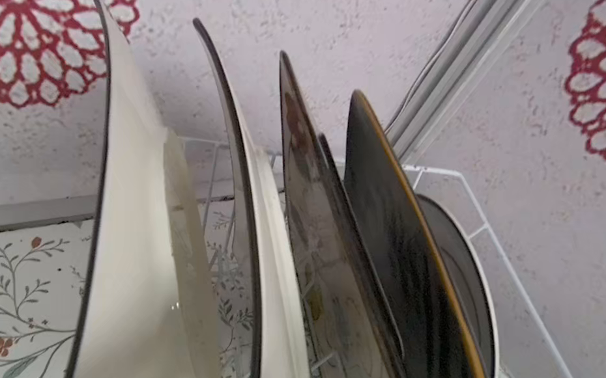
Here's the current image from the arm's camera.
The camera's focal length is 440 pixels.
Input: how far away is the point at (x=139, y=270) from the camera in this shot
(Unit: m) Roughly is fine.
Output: 0.15 m or so.
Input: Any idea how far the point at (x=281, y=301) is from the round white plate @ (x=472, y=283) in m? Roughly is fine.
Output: About 0.18 m, straight-line.
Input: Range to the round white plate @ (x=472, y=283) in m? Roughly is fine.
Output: Looks like 0.30 m.
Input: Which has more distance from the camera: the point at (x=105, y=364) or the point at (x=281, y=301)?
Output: The point at (x=281, y=301), it's more distant.
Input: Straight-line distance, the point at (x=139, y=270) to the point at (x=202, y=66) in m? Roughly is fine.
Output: Estimated: 0.30 m.
